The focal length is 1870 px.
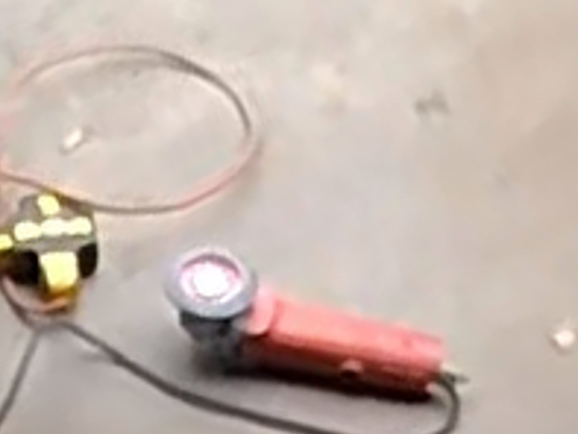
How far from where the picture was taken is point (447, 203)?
6.666 ft

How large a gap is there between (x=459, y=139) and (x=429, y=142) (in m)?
0.03

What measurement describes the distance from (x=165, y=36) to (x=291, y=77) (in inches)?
5.89

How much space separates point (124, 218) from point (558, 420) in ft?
1.63

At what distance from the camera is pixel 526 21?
209.1 cm

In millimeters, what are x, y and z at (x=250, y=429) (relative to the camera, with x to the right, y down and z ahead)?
(-36, 202, 1776)

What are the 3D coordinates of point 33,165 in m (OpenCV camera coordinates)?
(-0.271, -0.055, 1.985)

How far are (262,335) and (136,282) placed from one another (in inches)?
5.48

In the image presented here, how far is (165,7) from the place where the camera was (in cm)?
211.7

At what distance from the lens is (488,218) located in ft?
6.59

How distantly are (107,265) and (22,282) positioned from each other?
8.9cm

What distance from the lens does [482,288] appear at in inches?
76.89

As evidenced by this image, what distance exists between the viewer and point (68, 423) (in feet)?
5.74

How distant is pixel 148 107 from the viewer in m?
2.06

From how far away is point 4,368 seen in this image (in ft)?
5.83

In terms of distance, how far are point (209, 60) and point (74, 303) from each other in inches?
15.29

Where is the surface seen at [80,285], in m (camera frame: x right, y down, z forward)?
(-0.206, 0.068, 1.848)

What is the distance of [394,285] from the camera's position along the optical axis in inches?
78.10
